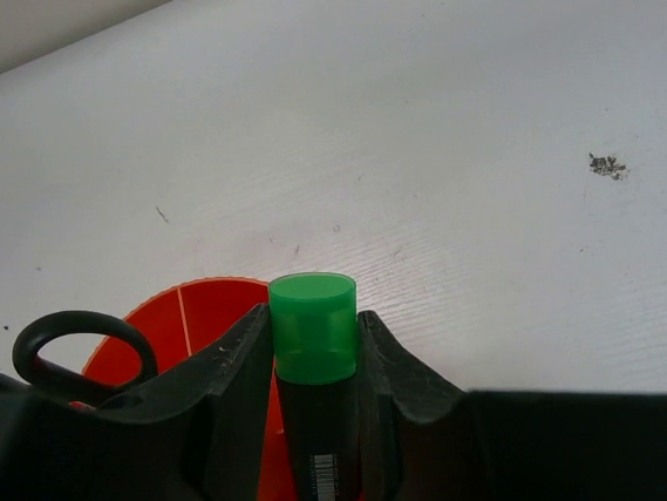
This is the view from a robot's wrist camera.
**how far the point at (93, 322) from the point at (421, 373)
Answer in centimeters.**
Approximately 10.7 cm.

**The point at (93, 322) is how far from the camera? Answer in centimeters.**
Roughly 14.3 cm from the viewpoint.

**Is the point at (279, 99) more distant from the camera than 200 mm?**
Yep.

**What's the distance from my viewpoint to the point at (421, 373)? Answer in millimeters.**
Approximately 91 mm.

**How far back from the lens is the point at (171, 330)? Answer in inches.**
I'd say 8.2 in.

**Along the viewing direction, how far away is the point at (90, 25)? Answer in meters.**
Around 0.399 m.

